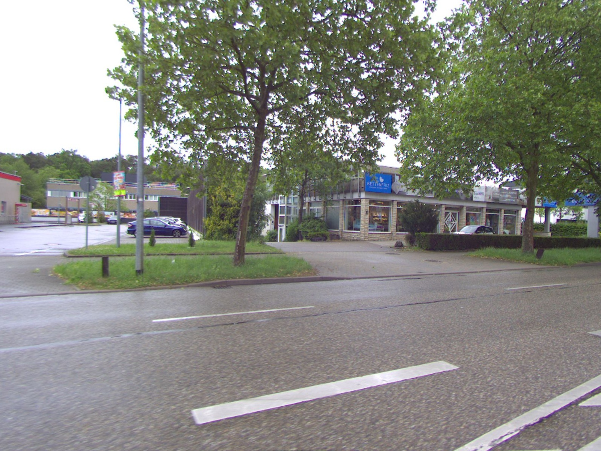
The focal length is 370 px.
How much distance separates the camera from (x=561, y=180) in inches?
1217

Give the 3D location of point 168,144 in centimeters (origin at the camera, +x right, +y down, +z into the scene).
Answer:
(-524, -310, 1465)

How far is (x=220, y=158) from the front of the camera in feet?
55.9

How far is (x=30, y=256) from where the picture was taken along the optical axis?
12804mm

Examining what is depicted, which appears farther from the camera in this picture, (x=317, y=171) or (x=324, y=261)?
(x=317, y=171)

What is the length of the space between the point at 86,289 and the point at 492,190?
38642mm

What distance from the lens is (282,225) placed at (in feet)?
127

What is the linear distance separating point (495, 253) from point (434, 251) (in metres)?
2.97

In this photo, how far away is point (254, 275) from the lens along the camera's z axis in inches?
412

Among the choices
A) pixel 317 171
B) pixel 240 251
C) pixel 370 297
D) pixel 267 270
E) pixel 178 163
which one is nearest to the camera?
pixel 370 297

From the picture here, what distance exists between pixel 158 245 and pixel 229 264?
5.62m

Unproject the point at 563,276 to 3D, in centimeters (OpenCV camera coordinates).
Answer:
(869, 162, 1229)

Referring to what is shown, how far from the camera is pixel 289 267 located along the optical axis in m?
11.3

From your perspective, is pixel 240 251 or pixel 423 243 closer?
pixel 240 251

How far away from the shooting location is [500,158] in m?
16.4

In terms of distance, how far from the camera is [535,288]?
9.72 meters

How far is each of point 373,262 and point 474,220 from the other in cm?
2770

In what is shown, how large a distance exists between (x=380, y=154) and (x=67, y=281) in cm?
983

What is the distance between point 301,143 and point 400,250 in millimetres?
9513

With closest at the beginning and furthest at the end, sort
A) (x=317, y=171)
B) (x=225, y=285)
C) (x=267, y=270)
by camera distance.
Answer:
(x=225, y=285) < (x=267, y=270) < (x=317, y=171)

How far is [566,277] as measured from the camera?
11.9 meters

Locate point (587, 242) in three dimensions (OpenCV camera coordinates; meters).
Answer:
(20.02, 1.17, 25.94)

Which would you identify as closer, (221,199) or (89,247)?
(89,247)
